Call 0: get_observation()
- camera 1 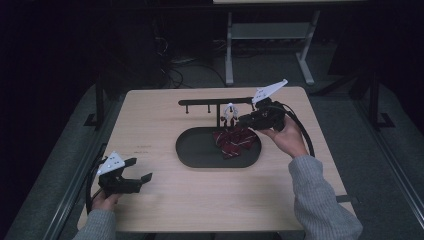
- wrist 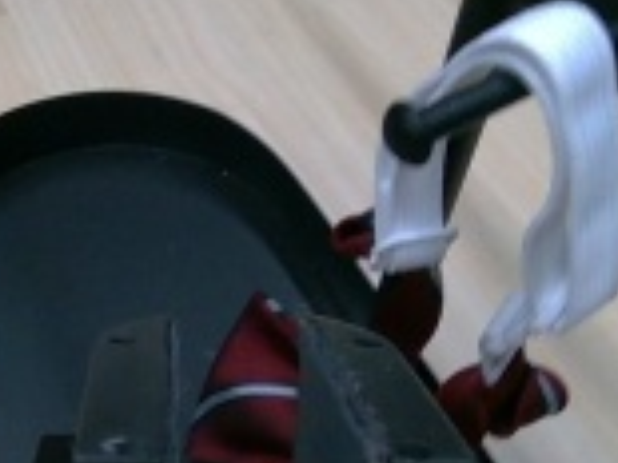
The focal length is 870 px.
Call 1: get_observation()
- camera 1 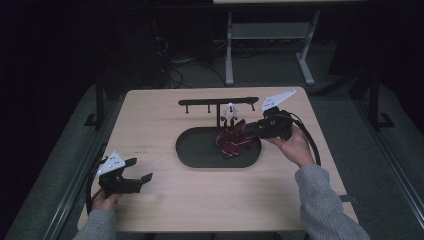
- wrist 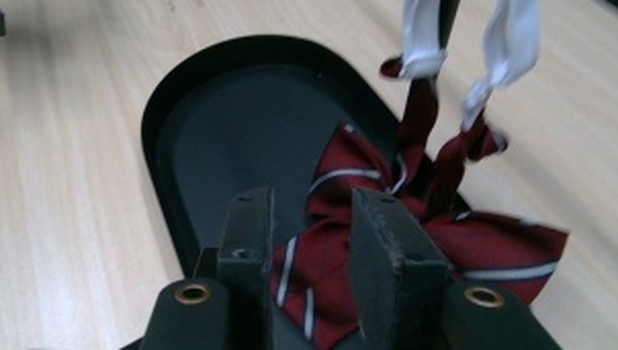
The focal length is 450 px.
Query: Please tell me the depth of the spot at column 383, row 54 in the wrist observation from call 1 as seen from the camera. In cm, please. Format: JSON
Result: {"result_cm": 36.4}
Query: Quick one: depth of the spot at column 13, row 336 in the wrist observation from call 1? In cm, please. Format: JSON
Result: {"result_cm": 23.7}
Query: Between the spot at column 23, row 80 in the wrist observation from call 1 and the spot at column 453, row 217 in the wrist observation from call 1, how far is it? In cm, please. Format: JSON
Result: {"result_cm": 35.7}
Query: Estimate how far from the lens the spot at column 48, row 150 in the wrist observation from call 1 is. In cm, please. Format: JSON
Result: {"result_cm": 31.5}
